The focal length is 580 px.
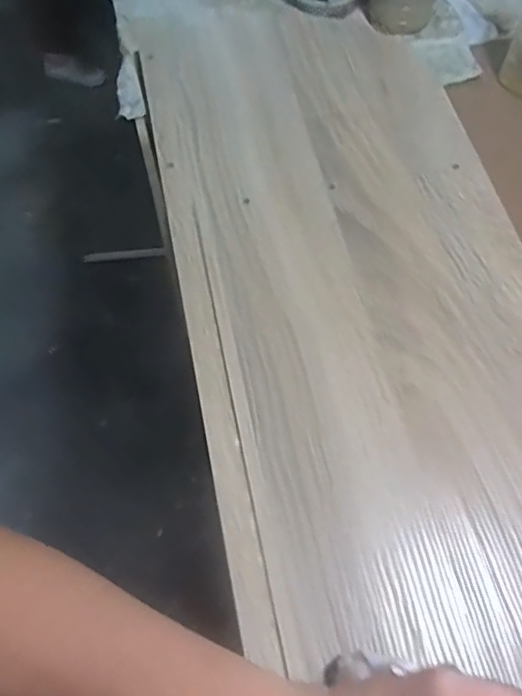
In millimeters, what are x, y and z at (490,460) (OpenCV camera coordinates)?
(131, 65, 328)

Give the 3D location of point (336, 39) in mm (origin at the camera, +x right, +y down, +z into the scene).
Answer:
(65, -266, 518)

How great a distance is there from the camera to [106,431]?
5.142 feet

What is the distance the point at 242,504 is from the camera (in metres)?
0.318

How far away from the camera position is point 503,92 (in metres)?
0.793

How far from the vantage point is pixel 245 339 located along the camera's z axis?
0.370 m

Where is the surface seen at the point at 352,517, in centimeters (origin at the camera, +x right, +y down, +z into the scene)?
(5.1, 9.5, 31.6)

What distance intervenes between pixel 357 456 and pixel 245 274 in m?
0.145

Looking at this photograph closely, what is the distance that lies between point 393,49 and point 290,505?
0.407m

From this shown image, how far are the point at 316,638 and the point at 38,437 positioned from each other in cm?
142.2

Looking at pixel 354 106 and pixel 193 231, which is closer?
pixel 193 231

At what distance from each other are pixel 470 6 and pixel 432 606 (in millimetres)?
933

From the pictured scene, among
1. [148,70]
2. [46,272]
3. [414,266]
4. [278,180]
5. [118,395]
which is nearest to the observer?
[414,266]

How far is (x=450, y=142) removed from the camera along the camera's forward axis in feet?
1.481

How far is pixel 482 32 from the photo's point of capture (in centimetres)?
87.7

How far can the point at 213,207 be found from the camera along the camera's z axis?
42.2 centimetres

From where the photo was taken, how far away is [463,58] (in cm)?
81.1

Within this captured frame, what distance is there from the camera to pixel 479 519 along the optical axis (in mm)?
311

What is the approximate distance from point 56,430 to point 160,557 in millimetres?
453

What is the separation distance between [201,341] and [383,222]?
15.8cm

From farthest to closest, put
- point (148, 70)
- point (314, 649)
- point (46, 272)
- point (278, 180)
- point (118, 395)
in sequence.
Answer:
point (46, 272) > point (118, 395) > point (148, 70) > point (278, 180) > point (314, 649)

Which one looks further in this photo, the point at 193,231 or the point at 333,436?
the point at 193,231

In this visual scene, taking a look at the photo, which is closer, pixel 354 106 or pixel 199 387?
pixel 199 387
